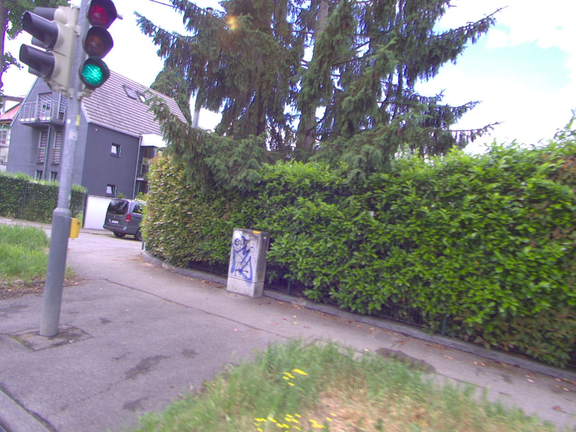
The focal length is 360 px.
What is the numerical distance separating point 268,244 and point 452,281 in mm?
2985

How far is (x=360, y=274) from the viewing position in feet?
18.0

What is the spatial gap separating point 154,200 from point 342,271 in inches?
196

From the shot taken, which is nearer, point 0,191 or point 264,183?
point 264,183

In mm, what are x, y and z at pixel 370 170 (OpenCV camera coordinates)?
(1326, -696, 5760)

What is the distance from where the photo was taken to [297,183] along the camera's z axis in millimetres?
6237

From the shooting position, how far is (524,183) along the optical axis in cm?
469

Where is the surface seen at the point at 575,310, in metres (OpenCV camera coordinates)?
(3.33, 1.06, 4.20)

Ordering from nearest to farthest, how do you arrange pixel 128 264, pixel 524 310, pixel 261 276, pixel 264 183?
pixel 524 310 → pixel 261 276 → pixel 264 183 → pixel 128 264

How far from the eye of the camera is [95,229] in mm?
18385

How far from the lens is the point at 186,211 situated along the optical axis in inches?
290

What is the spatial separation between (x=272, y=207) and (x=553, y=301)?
4167mm

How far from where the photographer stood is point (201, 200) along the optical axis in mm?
7186

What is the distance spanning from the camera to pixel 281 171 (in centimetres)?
649

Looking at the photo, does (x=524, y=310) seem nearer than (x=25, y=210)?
Yes

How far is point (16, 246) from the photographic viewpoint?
254 inches

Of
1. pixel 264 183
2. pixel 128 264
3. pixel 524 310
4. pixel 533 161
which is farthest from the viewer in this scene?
pixel 128 264

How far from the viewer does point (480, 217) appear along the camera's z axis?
4.75m

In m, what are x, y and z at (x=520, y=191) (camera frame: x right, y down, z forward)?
(3.01, -0.30, 4.71)

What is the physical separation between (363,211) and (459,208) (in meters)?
1.34

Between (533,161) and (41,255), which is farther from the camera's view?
(41,255)

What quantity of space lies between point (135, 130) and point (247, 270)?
2375 centimetres

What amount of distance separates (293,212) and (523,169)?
132 inches
